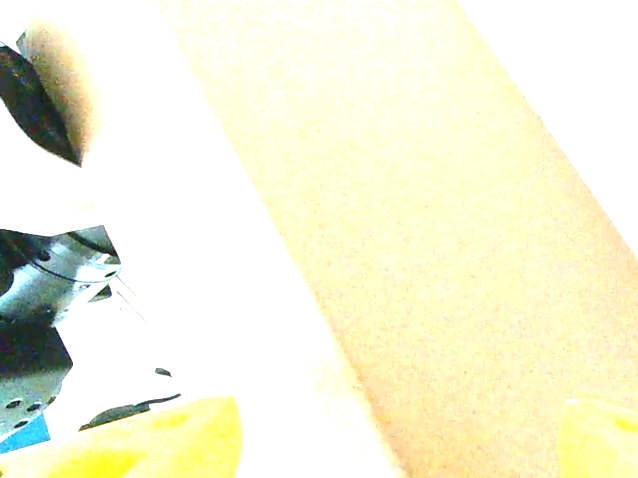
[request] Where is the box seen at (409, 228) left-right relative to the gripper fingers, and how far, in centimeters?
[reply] 0.2 centimeters to the right.
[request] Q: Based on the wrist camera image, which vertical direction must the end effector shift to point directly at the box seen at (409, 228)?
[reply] Up.
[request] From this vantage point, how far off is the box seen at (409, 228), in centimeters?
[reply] 12.6 centimeters.
